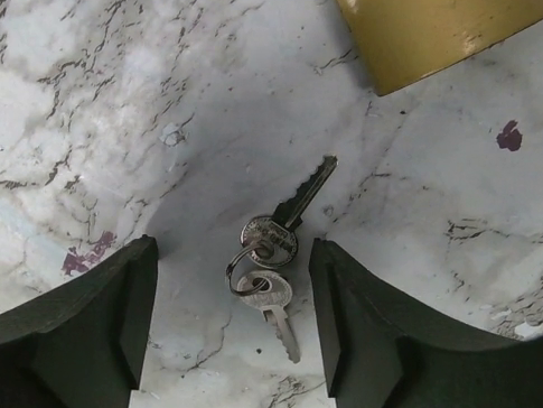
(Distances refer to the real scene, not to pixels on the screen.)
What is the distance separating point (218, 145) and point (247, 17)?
1.53 inches

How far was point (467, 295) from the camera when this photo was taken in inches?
6.34

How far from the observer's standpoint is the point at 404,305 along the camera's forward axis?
90 millimetres

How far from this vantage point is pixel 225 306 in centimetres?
16.2

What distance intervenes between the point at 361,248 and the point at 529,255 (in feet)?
0.19

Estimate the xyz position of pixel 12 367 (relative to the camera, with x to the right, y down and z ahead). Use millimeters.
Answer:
(-36, 23, 59)

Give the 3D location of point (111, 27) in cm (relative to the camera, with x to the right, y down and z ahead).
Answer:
(-4.7, -5.1, 12.4)

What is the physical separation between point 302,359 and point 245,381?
0.03 metres

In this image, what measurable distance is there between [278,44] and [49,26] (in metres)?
0.07

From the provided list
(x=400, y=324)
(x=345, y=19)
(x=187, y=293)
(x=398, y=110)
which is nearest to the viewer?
(x=400, y=324)

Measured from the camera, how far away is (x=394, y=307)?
0.09 m

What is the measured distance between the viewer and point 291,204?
0.15 metres

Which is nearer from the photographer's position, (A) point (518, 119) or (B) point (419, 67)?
(B) point (419, 67)

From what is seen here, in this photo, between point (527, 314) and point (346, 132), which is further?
point (527, 314)

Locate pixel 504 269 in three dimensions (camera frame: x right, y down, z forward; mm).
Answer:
(82, 23, 157)

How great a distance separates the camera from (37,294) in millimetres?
161

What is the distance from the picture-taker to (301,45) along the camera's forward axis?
0.13 m

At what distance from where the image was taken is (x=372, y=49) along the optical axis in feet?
0.37

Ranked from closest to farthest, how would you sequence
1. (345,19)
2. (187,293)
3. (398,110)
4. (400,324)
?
(400,324)
(345,19)
(398,110)
(187,293)

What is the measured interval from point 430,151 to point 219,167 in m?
0.07

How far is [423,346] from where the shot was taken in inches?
2.41

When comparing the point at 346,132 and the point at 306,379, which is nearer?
the point at 346,132
